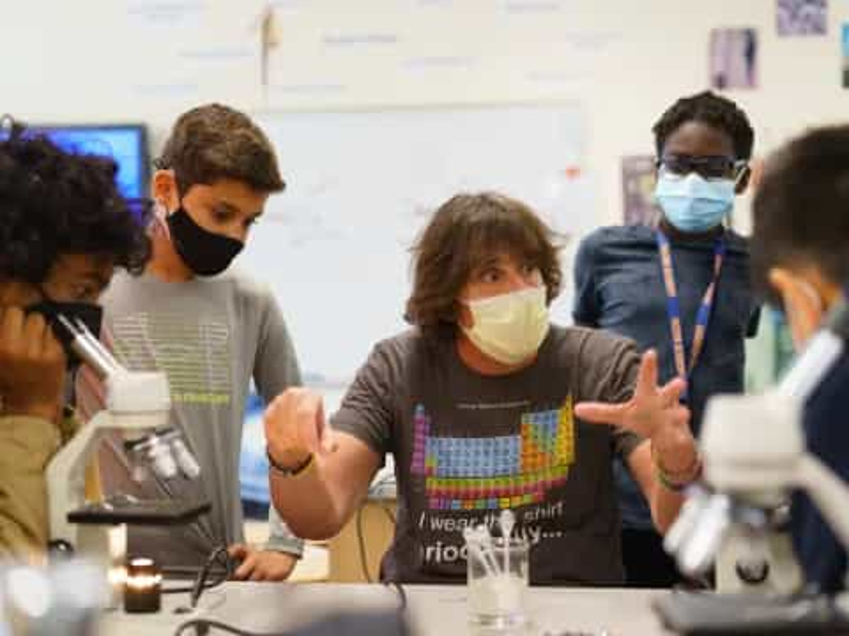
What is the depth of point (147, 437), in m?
1.700
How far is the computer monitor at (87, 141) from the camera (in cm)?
397.7
